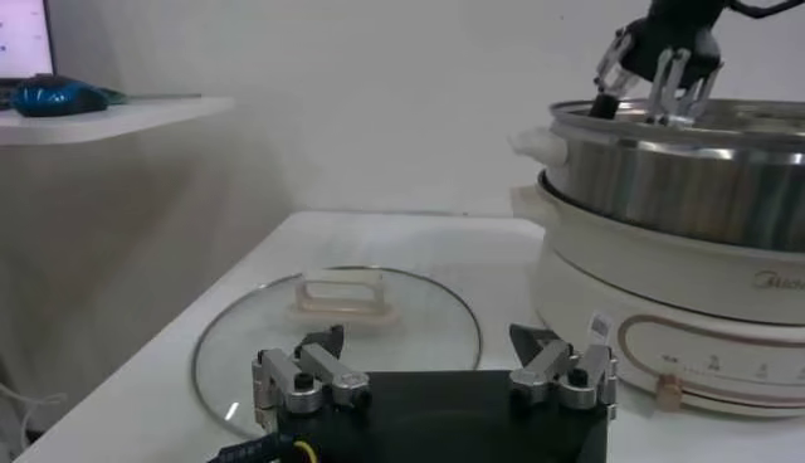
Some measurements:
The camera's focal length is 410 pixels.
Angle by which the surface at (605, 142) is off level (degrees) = 88
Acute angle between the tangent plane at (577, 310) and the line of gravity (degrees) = 0
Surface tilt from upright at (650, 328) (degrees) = 1
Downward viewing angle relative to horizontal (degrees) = 22
